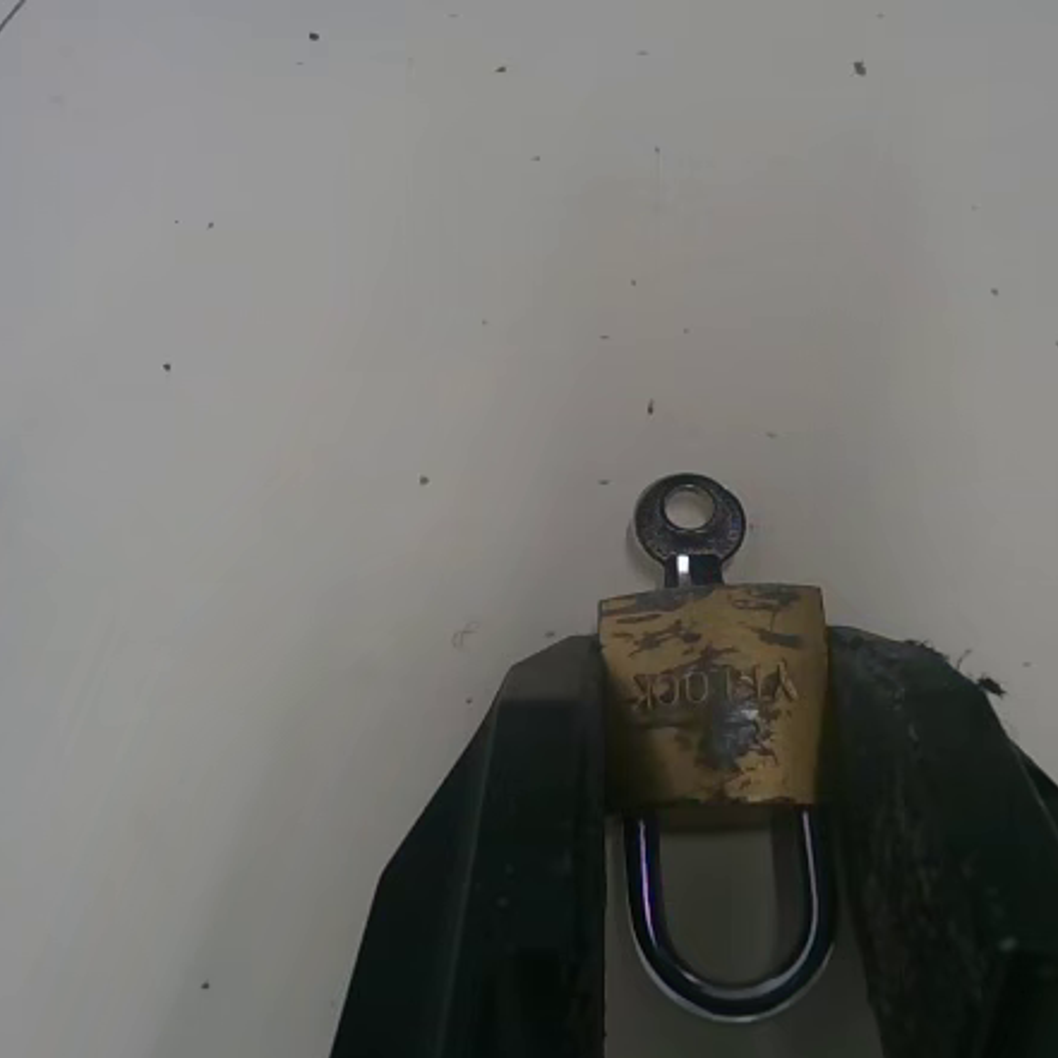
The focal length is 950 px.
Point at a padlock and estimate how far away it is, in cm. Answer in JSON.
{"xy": [713, 665], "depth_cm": 9.0}
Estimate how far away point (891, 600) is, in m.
0.109
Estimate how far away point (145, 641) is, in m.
0.108
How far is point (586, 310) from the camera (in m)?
0.126
